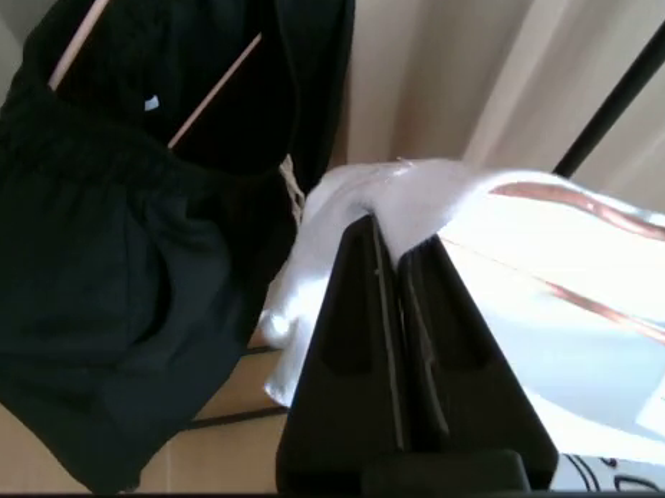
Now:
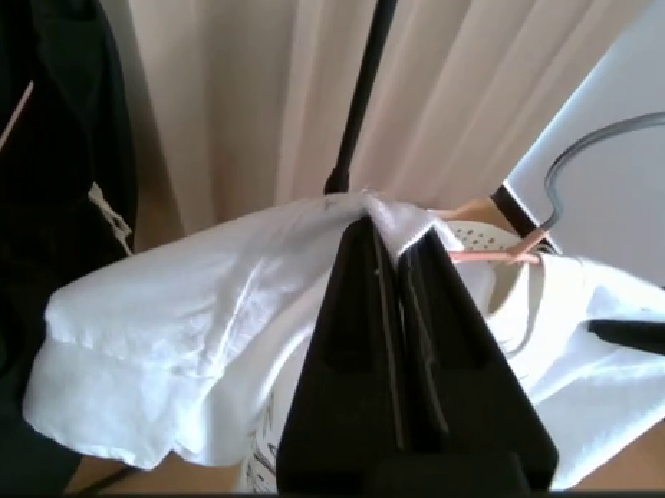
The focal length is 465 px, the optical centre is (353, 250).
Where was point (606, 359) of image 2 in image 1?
out of view
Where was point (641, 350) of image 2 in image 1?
out of view
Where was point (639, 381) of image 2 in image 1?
out of view
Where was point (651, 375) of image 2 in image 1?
out of view
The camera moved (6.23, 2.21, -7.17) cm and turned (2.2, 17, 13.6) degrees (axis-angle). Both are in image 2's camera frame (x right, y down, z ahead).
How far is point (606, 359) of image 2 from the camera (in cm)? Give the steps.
Match in image 1: out of view, so can't triangulate
Estimated depth ≈ 30.6 cm
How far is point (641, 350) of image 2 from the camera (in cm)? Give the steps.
Match in image 1: out of view, so can't triangulate
Estimated depth ≈ 29.8 cm
